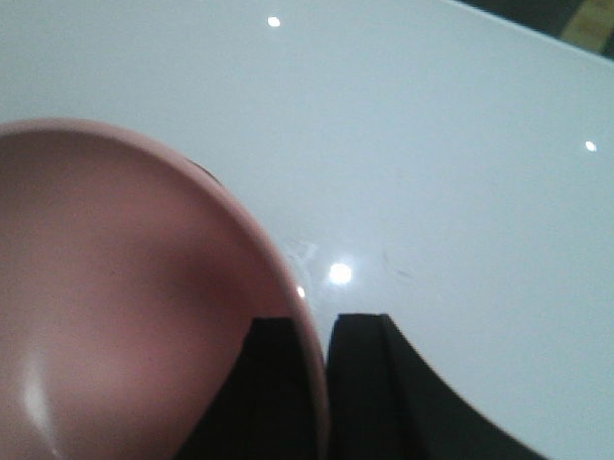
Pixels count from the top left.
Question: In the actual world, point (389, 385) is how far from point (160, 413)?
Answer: 9.6 cm

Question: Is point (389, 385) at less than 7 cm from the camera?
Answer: no

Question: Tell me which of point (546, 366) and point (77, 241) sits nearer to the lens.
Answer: point (77, 241)

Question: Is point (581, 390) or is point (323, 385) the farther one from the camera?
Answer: point (581, 390)

